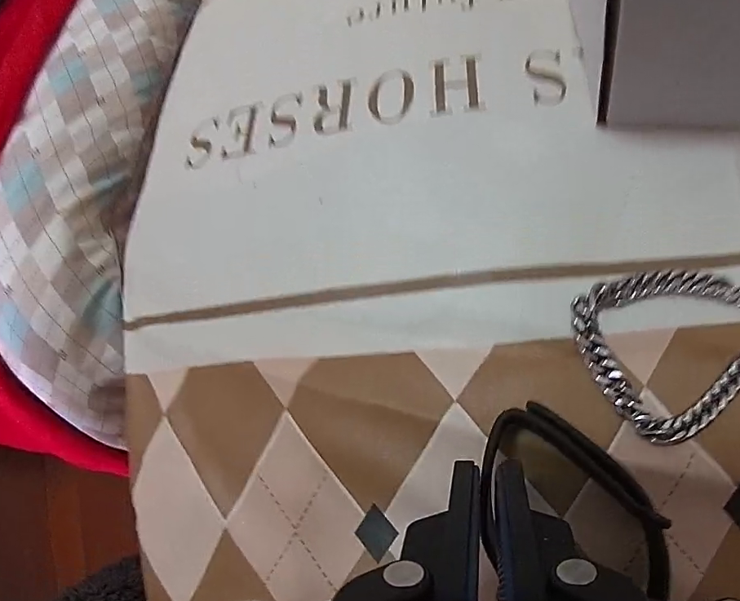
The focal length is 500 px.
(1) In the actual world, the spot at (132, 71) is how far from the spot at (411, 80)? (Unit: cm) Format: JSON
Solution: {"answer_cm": 24.6}
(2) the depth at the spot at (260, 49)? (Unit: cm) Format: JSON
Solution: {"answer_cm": 24.3}
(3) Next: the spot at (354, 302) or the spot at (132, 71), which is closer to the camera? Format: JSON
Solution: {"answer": "spot at (354, 302)"}
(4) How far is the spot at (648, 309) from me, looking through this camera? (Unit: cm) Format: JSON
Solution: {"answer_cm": 14.3}
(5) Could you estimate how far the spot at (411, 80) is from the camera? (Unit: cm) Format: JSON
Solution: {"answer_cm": 20.1}
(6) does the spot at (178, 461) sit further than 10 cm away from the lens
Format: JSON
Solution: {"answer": true}
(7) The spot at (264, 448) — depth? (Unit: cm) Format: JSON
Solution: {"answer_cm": 17.3}
